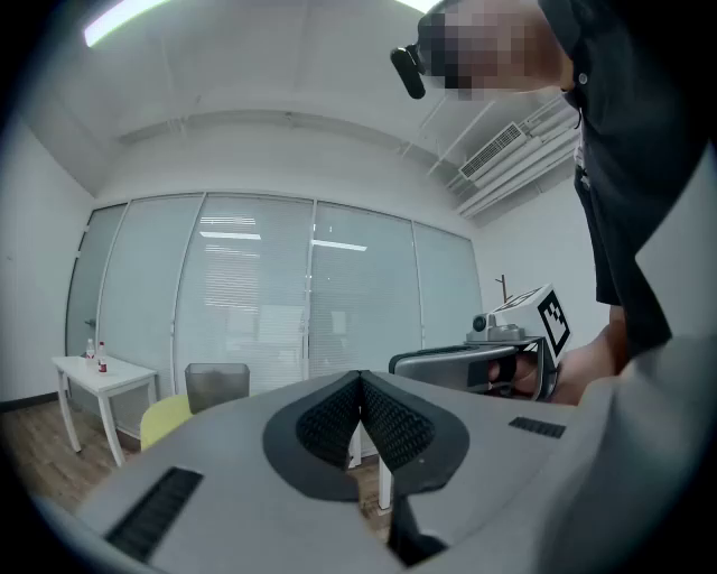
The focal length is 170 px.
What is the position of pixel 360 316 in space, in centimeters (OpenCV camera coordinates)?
(0.6, 23.9, 141.3)

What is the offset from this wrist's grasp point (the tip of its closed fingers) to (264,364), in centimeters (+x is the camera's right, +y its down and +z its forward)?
(-71.2, 51.8, 99.4)

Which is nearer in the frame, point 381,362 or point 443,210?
point 381,362

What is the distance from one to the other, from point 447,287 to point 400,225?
88.3cm

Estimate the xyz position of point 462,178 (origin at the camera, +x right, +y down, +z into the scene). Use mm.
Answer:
(1548, -1658, 2059)

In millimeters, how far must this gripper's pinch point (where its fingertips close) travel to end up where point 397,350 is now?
1470

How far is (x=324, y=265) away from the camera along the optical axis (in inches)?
55.58

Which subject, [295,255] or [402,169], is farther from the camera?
[402,169]

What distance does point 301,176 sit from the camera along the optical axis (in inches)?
59.86

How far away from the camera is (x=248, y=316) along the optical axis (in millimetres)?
1140

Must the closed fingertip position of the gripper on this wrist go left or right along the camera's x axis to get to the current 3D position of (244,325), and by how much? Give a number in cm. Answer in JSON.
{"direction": "left", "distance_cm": 87.1}

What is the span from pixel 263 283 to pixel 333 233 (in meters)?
0.74

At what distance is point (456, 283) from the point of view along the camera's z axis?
1885mm

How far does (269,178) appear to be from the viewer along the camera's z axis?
4.602 ft

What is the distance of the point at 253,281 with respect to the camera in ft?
3.95

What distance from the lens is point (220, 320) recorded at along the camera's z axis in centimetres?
106.2

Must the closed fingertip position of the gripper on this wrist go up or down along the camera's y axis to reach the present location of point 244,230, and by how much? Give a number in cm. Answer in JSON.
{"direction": "up", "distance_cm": 55.5}

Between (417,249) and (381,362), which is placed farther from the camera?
(417,249)

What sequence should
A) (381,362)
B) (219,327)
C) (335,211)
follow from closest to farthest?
(219,327) < (381,362) < (335,211)

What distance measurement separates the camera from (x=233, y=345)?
1058 mm

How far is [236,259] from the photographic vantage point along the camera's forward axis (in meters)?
1.19

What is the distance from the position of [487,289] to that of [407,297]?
54.40 inches

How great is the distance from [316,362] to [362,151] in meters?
2.49

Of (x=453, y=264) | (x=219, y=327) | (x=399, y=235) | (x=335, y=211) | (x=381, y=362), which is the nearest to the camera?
(x=219, y=327)

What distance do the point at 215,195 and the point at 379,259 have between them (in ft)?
5.68

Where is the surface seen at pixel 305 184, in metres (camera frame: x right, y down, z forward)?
(-0.548, -1.055, 1.512)

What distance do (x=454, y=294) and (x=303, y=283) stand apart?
165.1cm
